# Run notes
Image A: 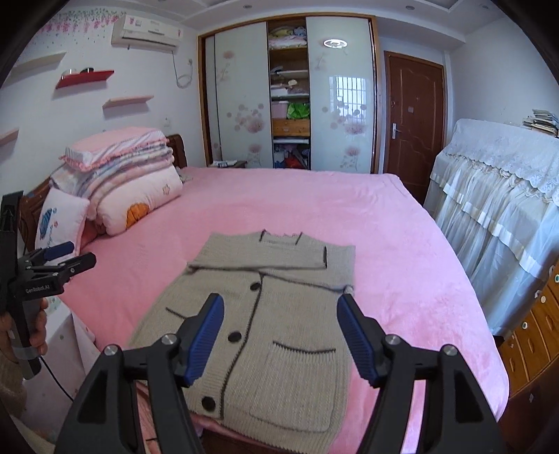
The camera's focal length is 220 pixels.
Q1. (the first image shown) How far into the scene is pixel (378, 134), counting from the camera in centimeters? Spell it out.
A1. one hundred ninety-eight centimetres

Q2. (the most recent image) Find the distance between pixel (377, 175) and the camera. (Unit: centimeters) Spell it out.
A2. one hundred fifty-six centimetres

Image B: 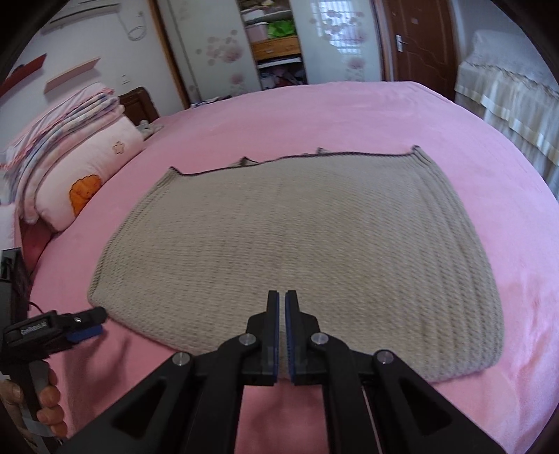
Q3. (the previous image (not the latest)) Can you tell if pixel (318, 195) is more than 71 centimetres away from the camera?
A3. yes

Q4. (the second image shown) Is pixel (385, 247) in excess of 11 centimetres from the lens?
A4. yes

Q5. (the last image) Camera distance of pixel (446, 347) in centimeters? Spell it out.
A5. twelve centimetres

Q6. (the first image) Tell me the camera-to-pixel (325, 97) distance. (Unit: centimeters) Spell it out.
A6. one hundred ninety-two centimetres

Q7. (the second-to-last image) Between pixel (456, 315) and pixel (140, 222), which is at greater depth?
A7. pixel (140, 222)

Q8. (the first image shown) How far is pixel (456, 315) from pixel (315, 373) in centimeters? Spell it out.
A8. forty-one centimetres

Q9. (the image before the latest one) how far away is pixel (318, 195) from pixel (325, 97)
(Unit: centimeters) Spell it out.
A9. one hundred fifty-one centimetres

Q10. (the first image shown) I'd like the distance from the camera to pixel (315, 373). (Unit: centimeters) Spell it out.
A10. thirty-four centimetres

